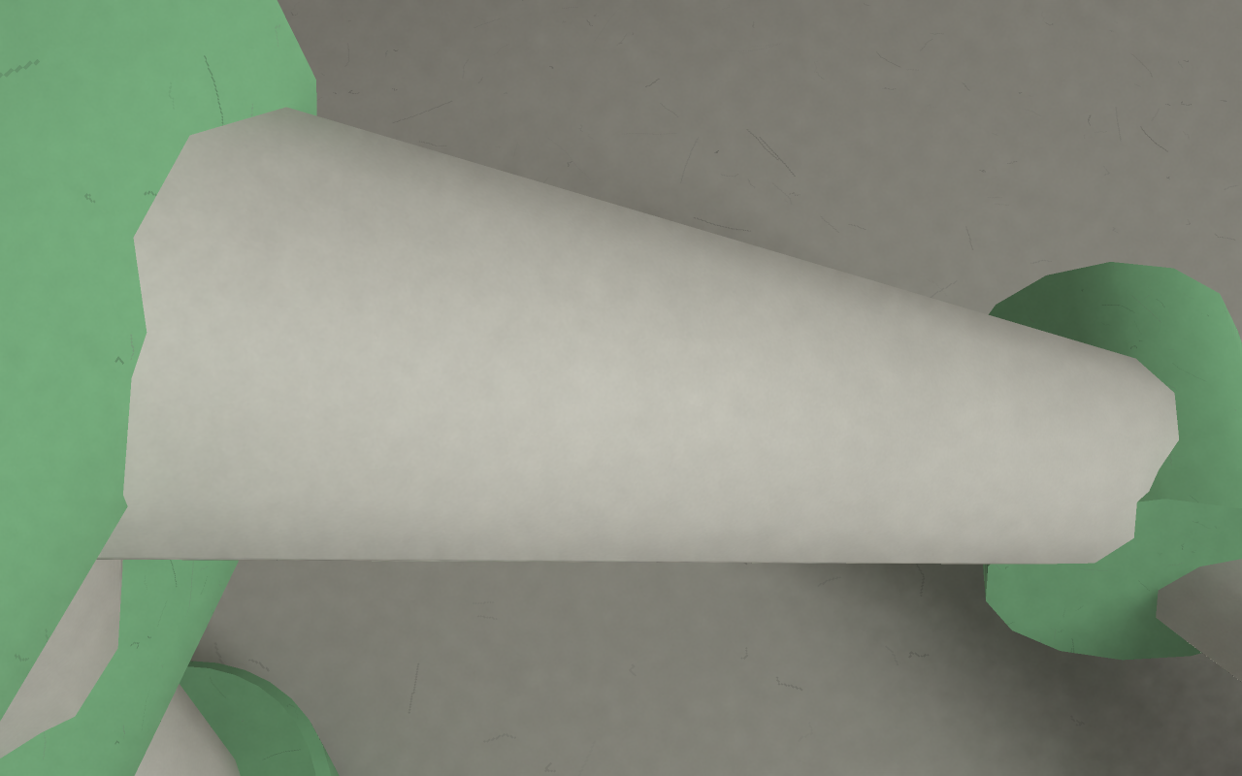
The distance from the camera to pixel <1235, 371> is 0.321 meters.
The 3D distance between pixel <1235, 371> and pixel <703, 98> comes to 0.399 meters.
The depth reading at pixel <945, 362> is 0.223 meters.
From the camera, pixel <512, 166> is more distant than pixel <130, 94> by 0.483 meters.
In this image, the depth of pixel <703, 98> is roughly 0.647 meters.
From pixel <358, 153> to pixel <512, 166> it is 0.465 meters.
